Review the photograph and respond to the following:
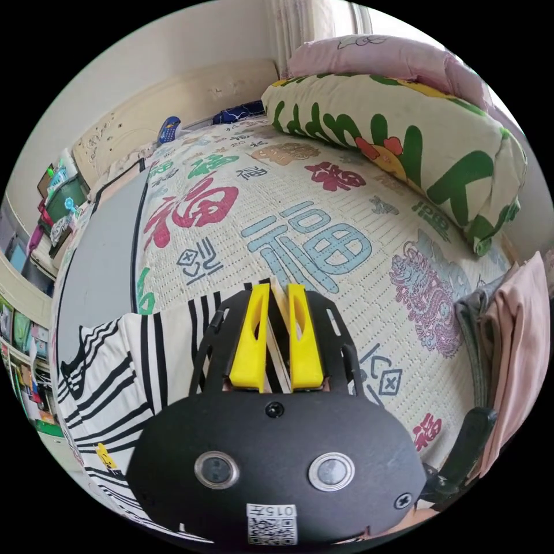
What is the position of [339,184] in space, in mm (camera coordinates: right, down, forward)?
(123, -205, 294)

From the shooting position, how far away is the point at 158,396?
0.139m

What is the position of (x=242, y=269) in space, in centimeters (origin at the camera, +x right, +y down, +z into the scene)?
(-5.1, -1.7, 21.1)

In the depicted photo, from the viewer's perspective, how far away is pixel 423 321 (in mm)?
158

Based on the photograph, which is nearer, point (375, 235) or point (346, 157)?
point (375, 235)

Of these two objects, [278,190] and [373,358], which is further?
[278,190]

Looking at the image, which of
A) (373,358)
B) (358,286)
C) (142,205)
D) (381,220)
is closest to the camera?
(373,358)

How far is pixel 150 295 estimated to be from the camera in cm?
20.3

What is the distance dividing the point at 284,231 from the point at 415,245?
0.725 ft

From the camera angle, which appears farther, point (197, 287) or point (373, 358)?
point (197, 287)

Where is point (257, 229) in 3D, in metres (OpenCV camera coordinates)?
(-0.037, -0.082, 0.243)

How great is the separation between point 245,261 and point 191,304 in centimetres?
9.3

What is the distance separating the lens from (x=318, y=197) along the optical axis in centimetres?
27.4

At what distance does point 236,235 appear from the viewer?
24.1 centimetres

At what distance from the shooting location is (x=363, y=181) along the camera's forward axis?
0.300 m

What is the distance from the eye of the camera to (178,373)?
0.154 m

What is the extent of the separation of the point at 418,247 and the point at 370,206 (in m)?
0.115

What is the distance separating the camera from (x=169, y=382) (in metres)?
0.149

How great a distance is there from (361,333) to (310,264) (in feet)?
0.349

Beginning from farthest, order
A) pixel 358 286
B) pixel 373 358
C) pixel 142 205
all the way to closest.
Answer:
pixel 142 205 > pixel 358 286 > pixel 373 358

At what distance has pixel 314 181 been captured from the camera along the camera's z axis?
0.991ft

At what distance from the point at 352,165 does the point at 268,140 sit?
354 mm

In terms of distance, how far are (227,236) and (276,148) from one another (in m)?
0.416
